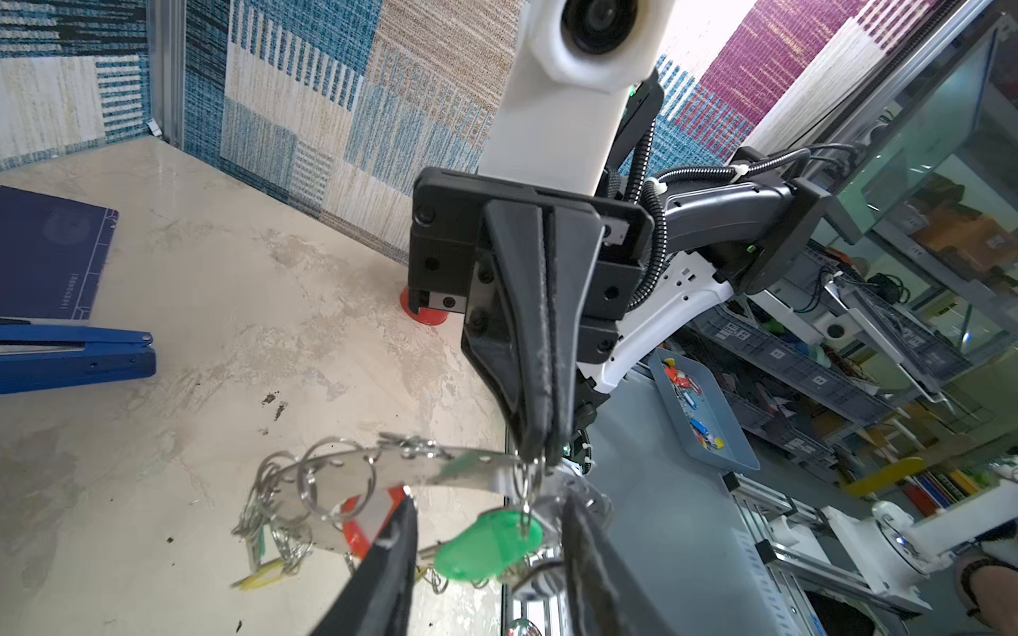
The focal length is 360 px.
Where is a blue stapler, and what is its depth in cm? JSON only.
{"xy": [93, 356], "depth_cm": 32.4}
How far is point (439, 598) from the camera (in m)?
0.35
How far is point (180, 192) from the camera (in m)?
0.56
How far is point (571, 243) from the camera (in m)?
0.12
